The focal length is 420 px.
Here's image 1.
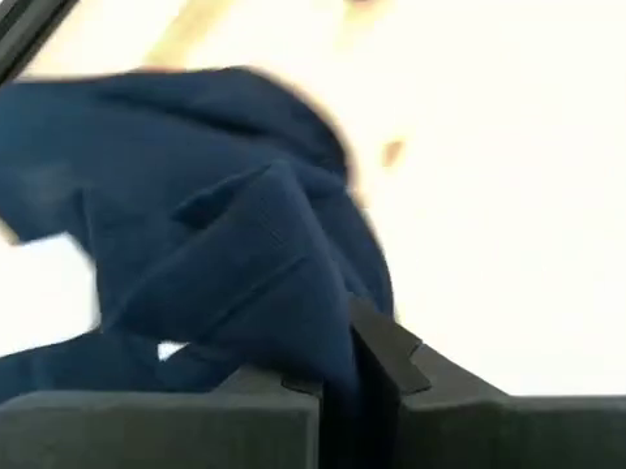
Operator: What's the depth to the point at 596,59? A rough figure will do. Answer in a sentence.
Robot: I'd say 349 millimetres.
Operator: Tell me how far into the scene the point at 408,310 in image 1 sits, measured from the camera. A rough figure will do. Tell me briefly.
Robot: Maybe 288 millimetres.
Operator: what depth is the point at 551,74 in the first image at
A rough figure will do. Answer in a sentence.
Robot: That's 337 millimetres.
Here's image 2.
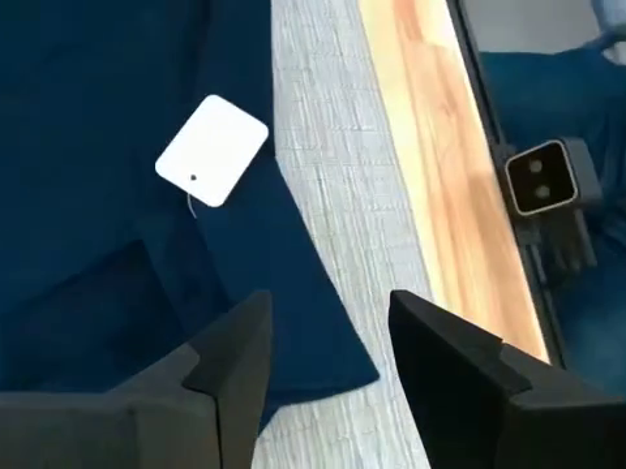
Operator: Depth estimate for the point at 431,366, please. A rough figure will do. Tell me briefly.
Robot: 82 millimetres or so.
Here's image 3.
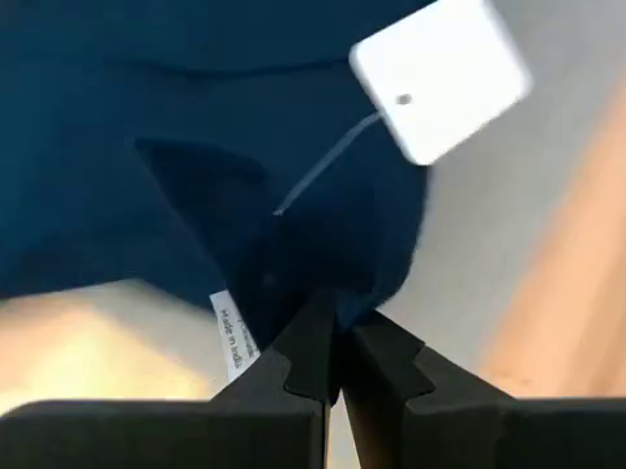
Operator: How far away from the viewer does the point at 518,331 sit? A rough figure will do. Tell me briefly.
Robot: About 240 millimetres.
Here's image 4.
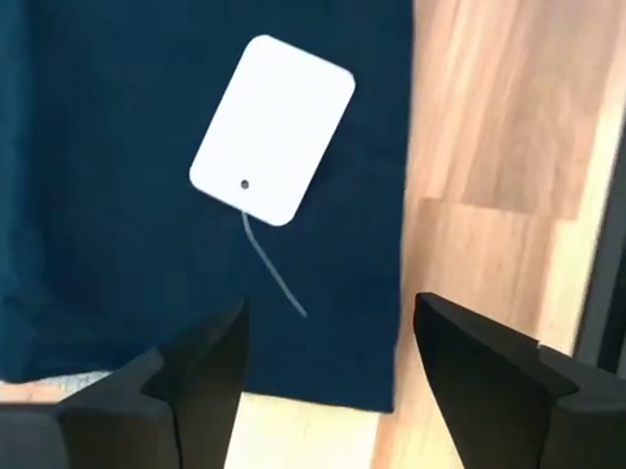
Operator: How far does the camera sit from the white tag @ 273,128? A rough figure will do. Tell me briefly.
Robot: Roughly 129 millimetres from the viewpoint.
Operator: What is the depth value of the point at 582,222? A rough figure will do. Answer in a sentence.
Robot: I'd estimate 128 millimetres.
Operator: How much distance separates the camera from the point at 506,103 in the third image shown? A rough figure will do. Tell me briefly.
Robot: Somewhere near 265 millimetres.
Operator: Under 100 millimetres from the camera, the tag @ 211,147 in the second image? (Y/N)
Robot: N
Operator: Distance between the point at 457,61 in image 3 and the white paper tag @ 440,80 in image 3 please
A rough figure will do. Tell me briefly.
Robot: Close to 16 millimetres.
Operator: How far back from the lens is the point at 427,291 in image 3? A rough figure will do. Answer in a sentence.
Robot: The point at 427,291 in image 3 sits about 250 millimetres away.
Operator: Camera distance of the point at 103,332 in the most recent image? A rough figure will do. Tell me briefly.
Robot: Close to 136 millimetres.
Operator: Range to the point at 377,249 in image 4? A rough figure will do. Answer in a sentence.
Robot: The camera is 130 millimetres from the point at 377,249 in image 4.
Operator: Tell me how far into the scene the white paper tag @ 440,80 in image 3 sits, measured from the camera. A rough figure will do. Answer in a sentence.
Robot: That's 270 millimetres.
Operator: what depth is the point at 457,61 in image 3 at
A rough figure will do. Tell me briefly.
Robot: 271 millimetres.
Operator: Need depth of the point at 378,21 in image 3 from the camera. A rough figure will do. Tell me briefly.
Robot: About 278 millimetres.
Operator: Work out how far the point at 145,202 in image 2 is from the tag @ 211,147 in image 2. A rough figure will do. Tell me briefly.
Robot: Around 43 millimetres, point to point.
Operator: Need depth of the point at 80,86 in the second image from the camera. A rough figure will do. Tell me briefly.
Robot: Approximately 208 millimetres.
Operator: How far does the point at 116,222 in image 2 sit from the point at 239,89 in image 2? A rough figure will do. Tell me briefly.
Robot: About 101 millimetres apart.
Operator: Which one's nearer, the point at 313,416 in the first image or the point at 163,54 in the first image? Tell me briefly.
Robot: Closer: the point at 313,416 in the first image
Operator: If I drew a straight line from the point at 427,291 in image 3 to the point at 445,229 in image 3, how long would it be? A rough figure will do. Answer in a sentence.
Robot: I'd say 38 millimetres.
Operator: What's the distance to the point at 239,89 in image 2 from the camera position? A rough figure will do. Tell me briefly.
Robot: Estimated at 238 millimetres.
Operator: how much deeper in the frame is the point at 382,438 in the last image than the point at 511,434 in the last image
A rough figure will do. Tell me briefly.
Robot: by 66 millimetres
